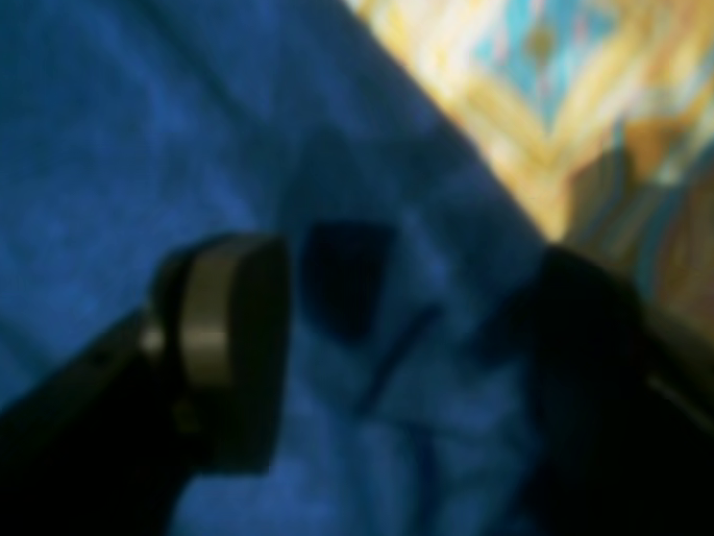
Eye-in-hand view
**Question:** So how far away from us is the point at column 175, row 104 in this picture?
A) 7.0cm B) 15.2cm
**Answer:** B

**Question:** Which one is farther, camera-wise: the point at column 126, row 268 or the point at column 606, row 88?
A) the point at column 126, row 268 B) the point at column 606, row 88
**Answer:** A

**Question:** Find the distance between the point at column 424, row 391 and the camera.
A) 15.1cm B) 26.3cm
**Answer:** A

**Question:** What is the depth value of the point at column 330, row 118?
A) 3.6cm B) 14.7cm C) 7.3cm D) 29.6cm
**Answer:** B

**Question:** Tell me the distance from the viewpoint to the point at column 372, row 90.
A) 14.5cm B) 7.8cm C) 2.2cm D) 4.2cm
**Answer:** A

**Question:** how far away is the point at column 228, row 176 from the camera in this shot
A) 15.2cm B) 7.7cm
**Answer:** A

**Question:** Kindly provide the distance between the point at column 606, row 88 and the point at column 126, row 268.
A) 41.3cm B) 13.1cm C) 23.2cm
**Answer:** B

